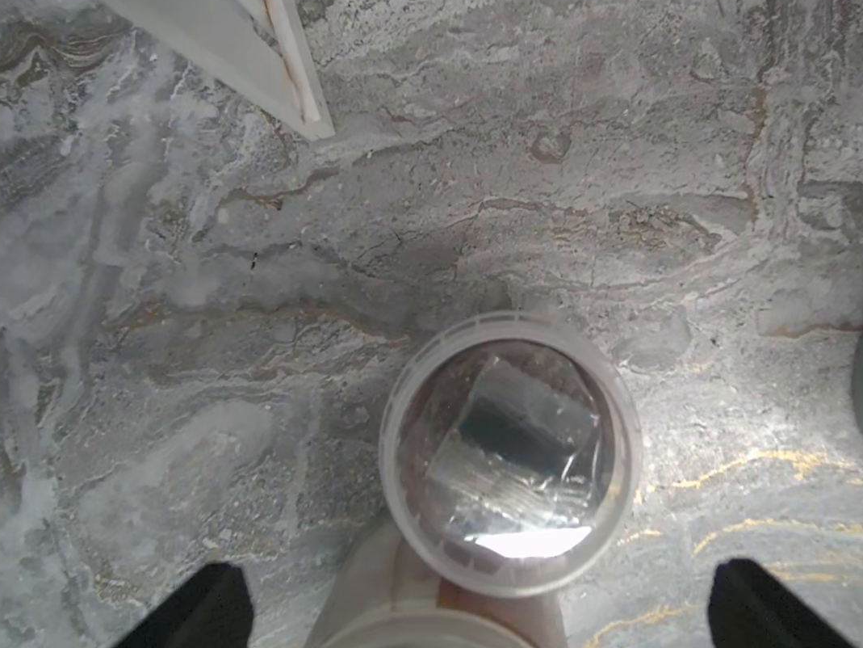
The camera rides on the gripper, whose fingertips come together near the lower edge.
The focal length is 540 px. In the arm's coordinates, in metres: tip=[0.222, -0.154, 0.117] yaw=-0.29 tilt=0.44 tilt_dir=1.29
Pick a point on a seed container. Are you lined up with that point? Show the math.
Seed container: pixel (509, 454)
Spot straight below the gripper: (482, 484)
Offset right in the image: about 0.008 m
Offset up in the image: about 0.009 m
Image right, in the arm's axes = (cos(yaw), sin(yaw)) = (cos(-0.29), sin(-0.29)) = (0.958, -0.286)
Image up, in the arm's axes = (-sin(yaw), cos(yaw)) = (0.286, 0.958)
Move = offset right * image right + offset up * image up = 0.008 * (0.958, -0.286) + 0.009 * (0.286, 0.958) = (0.010, 0.006) m
Target = tip + move = (0.222, -0.154) + (0.010, 0.006) = (0.232, -0.148) m
Length of the move = sqrt(0.010^2 + 0.006^2) = 0.012 m
Lined up (within 0.02 m)? 0.012 < 0.02, so yes
